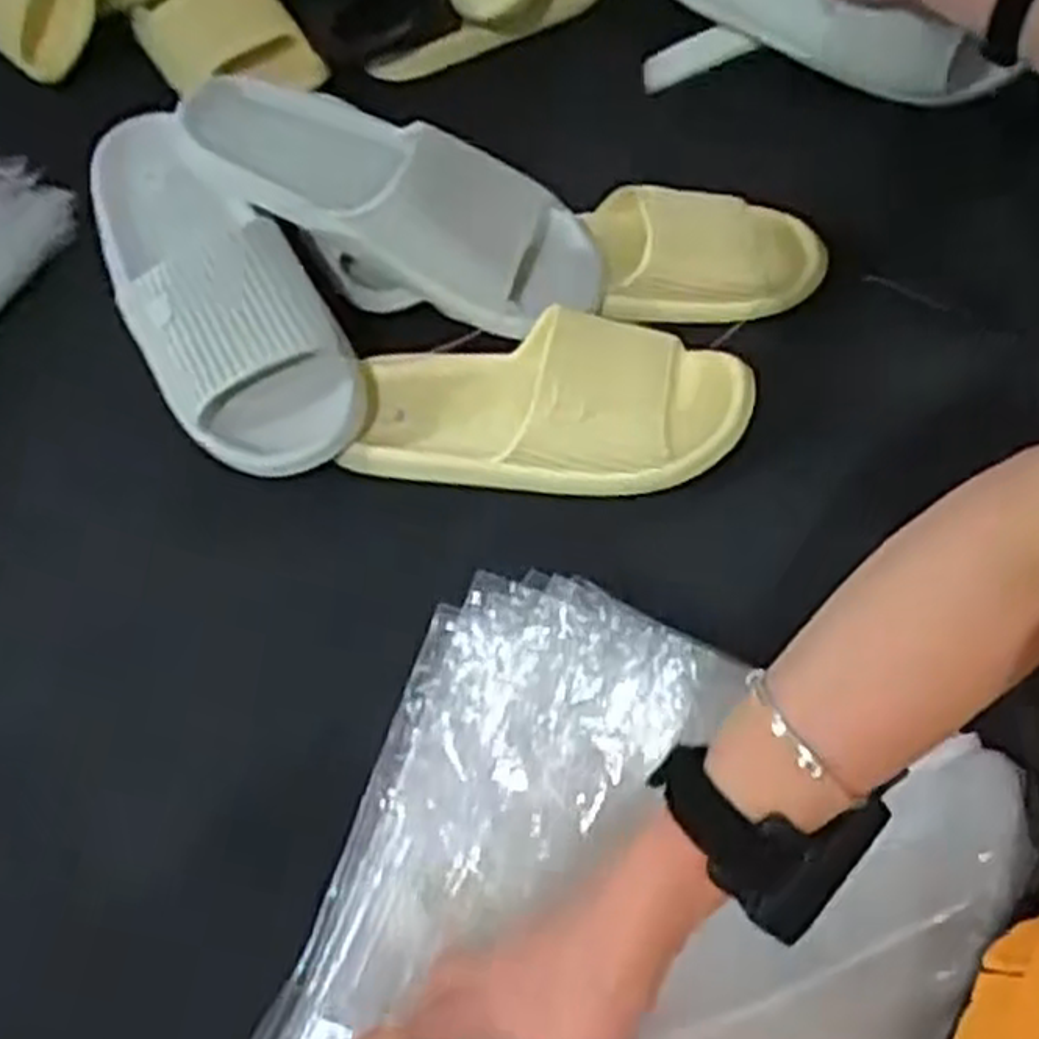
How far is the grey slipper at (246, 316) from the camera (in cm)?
70.5
